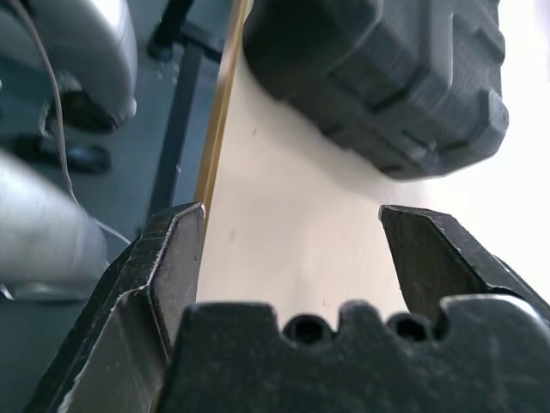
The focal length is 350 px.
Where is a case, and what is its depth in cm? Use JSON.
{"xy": [387, 77], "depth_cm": 14.1}
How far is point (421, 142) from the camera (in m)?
0.18
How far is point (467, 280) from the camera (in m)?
0.07
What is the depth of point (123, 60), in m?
0.38
